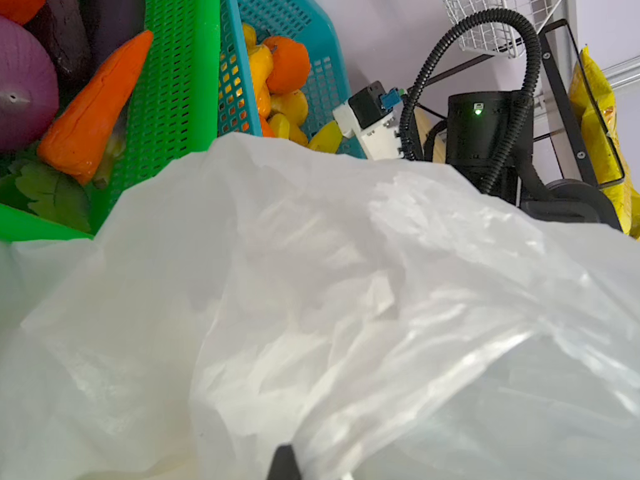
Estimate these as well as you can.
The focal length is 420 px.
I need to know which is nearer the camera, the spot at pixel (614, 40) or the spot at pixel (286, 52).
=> spot at pixel (286, 52)
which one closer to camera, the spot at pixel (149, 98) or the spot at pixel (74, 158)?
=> spot at pixel (74, 158)
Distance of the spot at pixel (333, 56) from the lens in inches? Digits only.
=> 23.5
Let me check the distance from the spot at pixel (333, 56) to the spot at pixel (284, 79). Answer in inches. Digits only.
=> 4.7
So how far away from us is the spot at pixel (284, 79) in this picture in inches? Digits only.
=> 20.2
